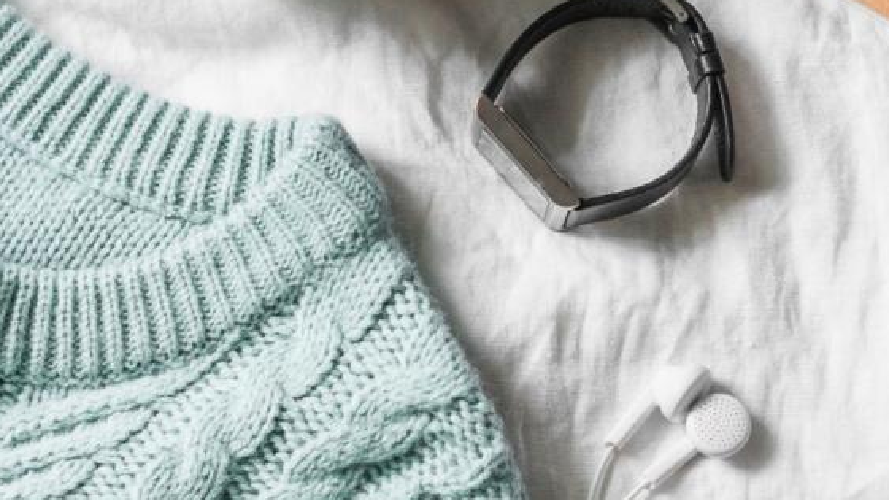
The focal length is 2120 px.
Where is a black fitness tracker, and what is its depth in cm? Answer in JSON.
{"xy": [543, 170], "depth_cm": 55.4}
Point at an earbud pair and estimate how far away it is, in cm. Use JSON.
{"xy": [696, 416], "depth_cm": 55.7}
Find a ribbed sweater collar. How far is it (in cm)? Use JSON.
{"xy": [29, 105], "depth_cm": 54.4}
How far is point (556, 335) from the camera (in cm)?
56.5
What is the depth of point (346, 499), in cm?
52.3
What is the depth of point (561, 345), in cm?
56.5
